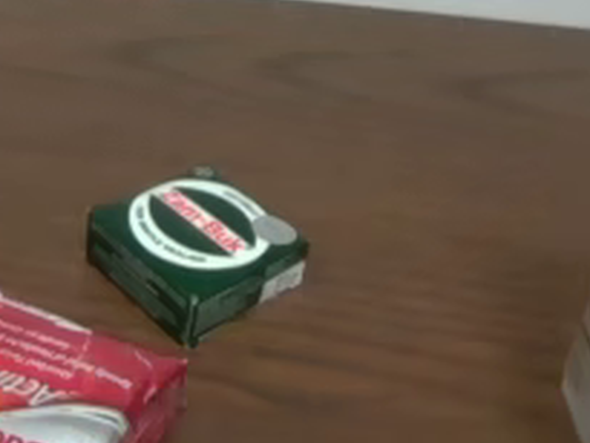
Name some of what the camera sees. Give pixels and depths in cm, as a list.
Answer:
- small green packet [194,254]: 34.7 cm

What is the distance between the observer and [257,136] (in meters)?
0.47

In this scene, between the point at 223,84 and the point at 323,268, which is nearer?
the point at 323,268

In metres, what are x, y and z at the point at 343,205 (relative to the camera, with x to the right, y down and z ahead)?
(0.021, -0.008, 0.436)

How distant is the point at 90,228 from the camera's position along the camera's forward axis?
35.9 centimetres

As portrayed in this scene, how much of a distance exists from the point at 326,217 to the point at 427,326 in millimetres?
74

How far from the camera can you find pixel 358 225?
16.72 inches

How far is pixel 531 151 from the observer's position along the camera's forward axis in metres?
0.50

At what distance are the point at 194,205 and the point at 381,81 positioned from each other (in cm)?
20.7

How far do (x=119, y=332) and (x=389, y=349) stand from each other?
0.335 ft

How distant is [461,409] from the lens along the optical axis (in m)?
0.35

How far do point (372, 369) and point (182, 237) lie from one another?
0.09 m

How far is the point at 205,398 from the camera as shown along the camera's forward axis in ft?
1.08

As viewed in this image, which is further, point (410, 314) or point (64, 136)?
point (64, 136)

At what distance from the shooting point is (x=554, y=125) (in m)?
0.53

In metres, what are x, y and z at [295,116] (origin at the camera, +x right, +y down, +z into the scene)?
(-0.001, -0.056, 0.495)

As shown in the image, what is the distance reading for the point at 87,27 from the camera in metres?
0.54

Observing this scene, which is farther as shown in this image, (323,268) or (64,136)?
(64,136)
